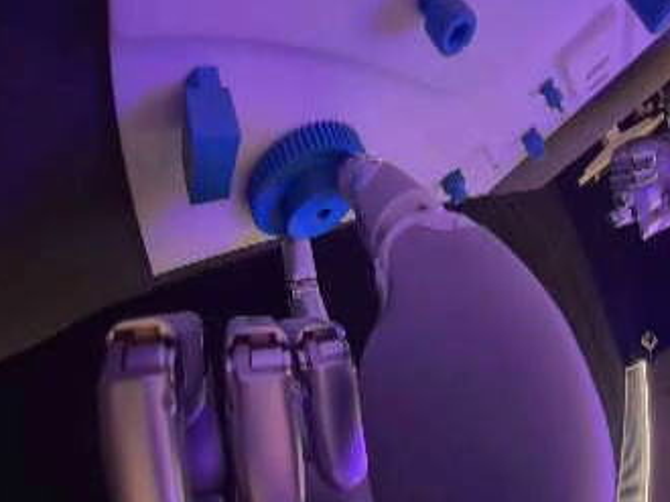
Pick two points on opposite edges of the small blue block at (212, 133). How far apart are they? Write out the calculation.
Physical size: about 3.1 cm
Edges: (212, 68), (212, 202)
Size in the image = 202 - 68 = 134 px
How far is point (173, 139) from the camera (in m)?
0.071
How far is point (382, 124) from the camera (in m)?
0.124
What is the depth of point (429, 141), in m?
0.164
